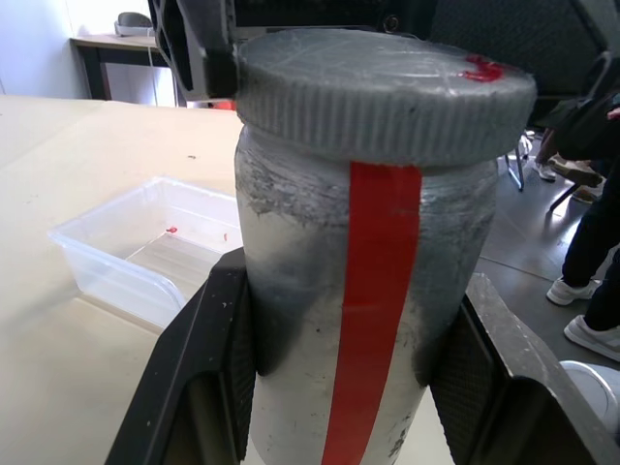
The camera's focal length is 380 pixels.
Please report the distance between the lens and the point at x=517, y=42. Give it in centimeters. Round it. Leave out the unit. 7
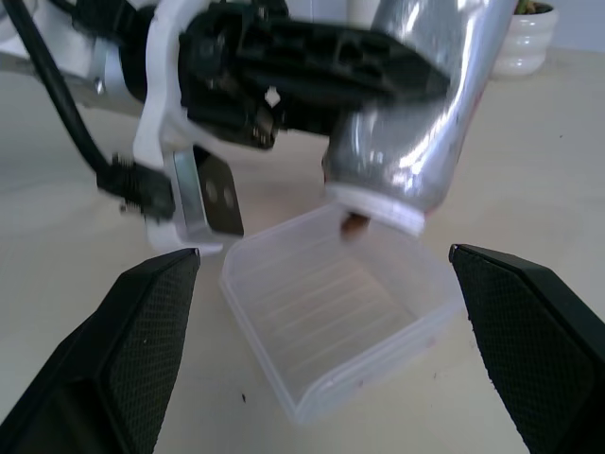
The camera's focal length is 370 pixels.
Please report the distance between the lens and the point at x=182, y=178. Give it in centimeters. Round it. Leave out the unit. 14
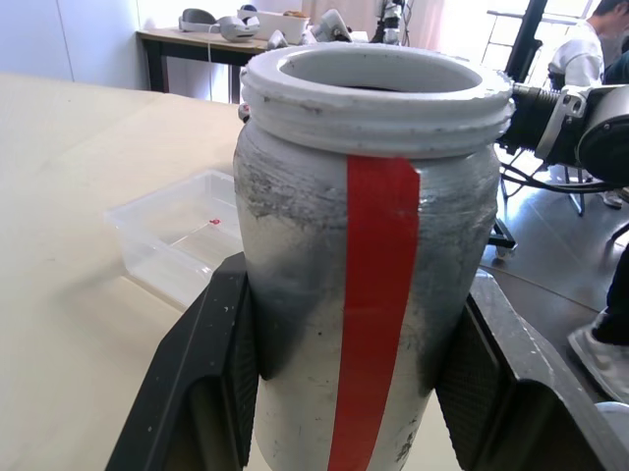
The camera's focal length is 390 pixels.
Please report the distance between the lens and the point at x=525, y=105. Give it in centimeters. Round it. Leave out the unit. 31
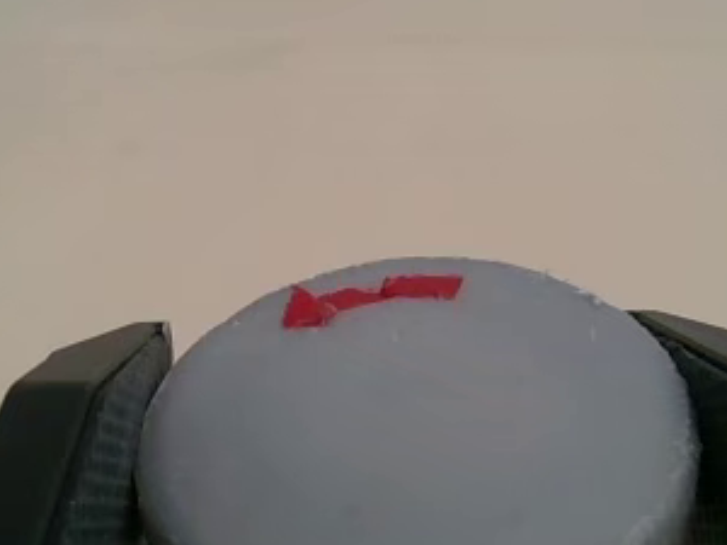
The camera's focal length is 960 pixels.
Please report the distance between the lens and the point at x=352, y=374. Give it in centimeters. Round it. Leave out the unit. 8
